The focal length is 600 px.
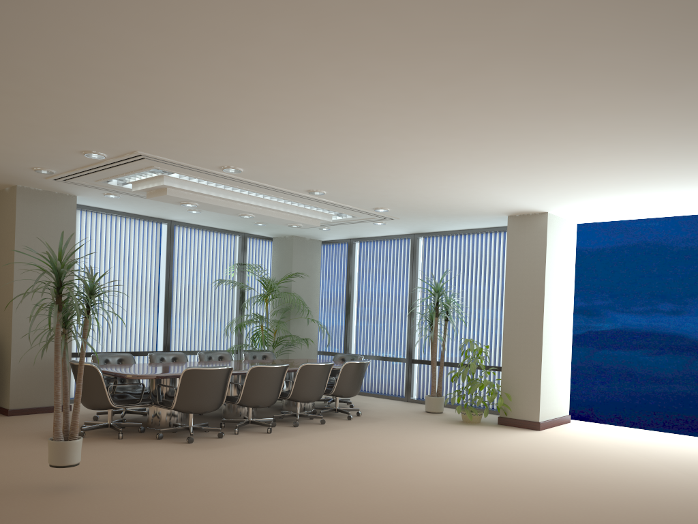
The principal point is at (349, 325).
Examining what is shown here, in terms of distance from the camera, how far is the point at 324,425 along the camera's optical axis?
8149 mm

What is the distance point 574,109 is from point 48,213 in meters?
6.90

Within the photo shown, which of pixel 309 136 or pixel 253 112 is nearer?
pixel 253 112

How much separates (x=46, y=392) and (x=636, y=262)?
30905 millimetres

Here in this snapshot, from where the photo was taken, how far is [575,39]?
11.0ft

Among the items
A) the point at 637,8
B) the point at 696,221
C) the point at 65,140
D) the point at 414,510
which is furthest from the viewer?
the point at 696,221

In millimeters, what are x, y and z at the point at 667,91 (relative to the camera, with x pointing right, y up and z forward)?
(2126, 1566, 4010)

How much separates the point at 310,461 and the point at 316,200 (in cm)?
368

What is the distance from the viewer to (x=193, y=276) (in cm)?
1094

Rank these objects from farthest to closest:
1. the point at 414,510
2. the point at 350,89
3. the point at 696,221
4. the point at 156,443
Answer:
the point at 696,221, the point at 156,443, the point at 414,510, the point at 350,89

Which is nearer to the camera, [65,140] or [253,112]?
[253,112]

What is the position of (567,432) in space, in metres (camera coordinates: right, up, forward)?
(3.01, -1.47, 8.29)

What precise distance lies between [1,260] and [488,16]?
7477 millimetres

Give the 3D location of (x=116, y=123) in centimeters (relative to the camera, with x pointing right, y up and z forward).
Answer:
(-200, 173, 516)

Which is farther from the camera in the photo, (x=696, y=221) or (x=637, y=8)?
(x=696, y=221)

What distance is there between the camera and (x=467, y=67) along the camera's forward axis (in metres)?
3.76

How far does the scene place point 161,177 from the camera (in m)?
7.09

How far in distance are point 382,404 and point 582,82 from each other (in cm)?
716

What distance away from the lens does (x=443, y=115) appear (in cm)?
465

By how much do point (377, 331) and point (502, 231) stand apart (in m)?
3.09

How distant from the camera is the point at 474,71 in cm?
382

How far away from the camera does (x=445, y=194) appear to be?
748cm

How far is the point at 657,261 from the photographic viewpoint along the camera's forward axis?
31.6 metres
